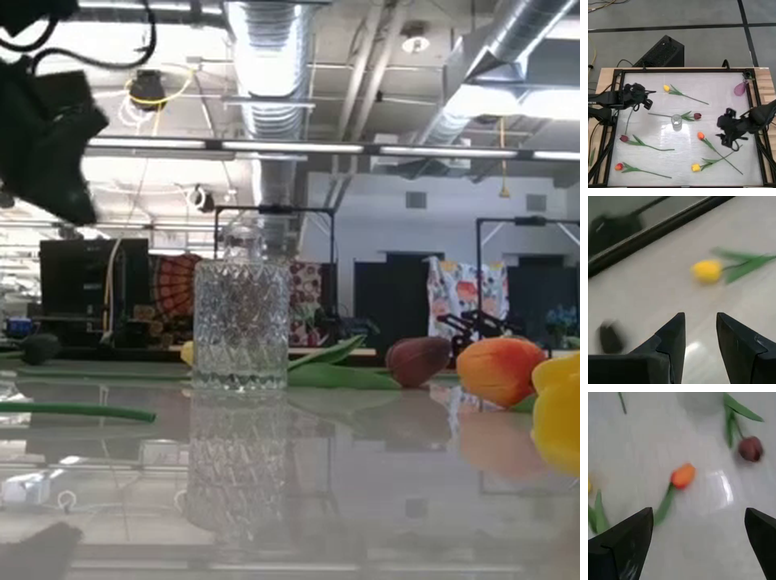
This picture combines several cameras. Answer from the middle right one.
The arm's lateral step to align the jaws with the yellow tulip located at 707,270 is 1.0 in right.
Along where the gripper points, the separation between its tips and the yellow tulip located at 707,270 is 6.6 in.
